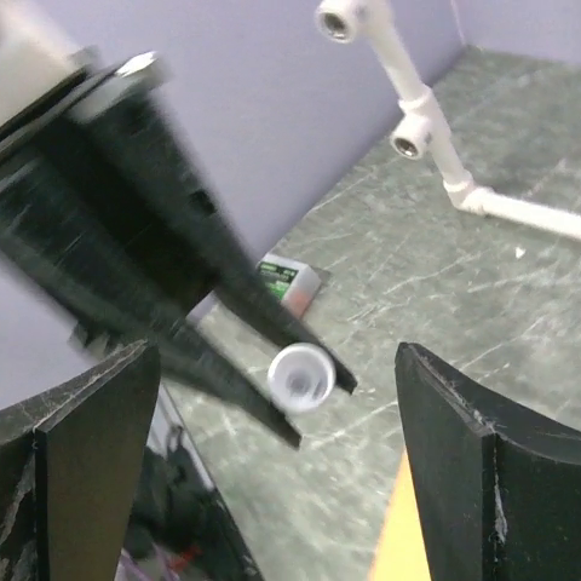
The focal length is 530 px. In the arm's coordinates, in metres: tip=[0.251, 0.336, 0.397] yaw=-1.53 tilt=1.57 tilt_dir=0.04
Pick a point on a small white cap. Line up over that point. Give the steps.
Small white cap: at (301, 369)
Where the gripper would land: (301, 372)
Offset right in the picture ≈ -0.001 m
Offset up in the picture ≈ 0.002 m
Picture right, in the arm's axes = (cos(yaw), sin(yaw)) = (cos(-1.53), sin(-1.53)) = (0.041, -0.999)
Picture up, in the arm's axes = (-sin(yaw), cos(yaw)) = (0.999, 0.041)
Move = offset right × picture right + offset up × picture up = -0.001 × (0.041, -0.999) + 0.002 × (0.999, 0.041) = (0.002, 0.001) m
New position = tip + move = (0.251, 0.336) + (0.002, 0.001) = (0.253, 0.337) m
Distance to move = √(0.002² + 0.001²) = 0.002 m
Lined up before the move (within 0.02 m)? 0.002 < 0.02, so yes
